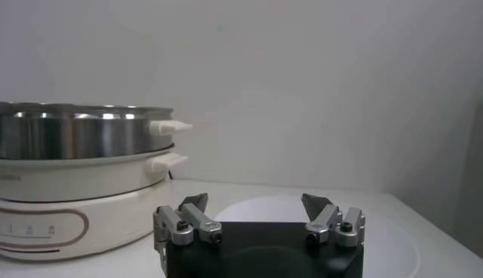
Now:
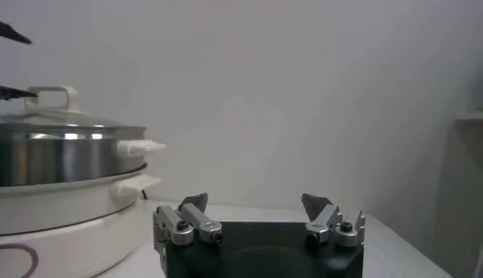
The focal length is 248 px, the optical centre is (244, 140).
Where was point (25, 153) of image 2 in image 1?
[71, 131]
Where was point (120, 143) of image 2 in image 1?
[152, 122]
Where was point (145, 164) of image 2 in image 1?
[173, 143]
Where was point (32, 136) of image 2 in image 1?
[76, 116]
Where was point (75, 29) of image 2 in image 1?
[101, 17]
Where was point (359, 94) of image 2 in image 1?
[382, 71]
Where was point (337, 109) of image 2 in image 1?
[359, 87]
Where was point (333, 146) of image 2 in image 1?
[355, 125]
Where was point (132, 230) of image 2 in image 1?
[163, 203]
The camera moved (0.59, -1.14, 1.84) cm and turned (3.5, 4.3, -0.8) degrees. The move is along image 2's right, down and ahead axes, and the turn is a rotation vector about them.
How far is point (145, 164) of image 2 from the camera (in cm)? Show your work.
Match in image 1: (173, 143)
Lens distortion: small
Corrected for the turn = (173, 143) rotated by (-3.5, -4.3, 0.8) degrees = (152, 157)
Parallax in x = 152 - 145 = 7 px, too small to triangulate
Depth ~ 46.5 cm
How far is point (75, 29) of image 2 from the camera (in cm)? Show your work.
Match in image 1: (101, 17)
Lens distortion: small
Corrected for the turn = (101, 17) rotated by (-3.5, -4.3, 0.8) degrees = (81, 28)
Parallax in x = 81 - 75 = 6 px, too small to triangulate
Depth ~ 73.3 cm
